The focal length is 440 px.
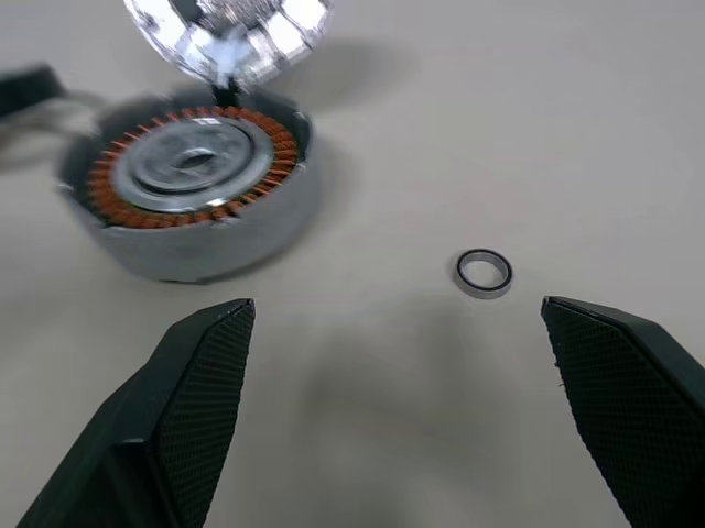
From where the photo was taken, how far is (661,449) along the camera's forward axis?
0.06 metres

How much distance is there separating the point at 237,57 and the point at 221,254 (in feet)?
0.31

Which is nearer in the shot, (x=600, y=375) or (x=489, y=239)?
(x=600, y=375)

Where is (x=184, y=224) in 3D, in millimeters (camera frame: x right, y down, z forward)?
(-52, -12, 140)

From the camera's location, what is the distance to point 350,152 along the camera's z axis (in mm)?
200

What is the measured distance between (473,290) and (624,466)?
7.5cm

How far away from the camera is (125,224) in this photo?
143mm

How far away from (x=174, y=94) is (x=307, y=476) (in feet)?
0.54

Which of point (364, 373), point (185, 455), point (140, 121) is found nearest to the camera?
point (185, 455)

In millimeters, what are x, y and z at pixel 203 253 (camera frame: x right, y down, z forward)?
(-46, -3, 140)

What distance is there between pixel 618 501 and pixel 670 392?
0.03m

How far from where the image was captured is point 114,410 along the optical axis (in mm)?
59

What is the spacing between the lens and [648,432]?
2.64 inches

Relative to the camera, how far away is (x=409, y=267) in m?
0.15

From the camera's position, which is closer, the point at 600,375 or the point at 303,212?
the point at 600,375

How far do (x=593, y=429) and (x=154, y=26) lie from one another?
211 mm

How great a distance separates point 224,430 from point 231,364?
0.01m

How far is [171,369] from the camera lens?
66 mm

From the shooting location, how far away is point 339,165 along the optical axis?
0.19 metres

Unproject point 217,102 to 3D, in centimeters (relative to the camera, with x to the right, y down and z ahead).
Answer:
(-5.7, -7.0, 19.0)

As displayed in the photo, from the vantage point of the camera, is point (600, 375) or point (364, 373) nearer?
point (600, 375)

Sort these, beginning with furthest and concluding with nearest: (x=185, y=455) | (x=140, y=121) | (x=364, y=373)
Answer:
(x=140, y=121) → (x=364, y=373) → (x=185, y=455)

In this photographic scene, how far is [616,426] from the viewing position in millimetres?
74
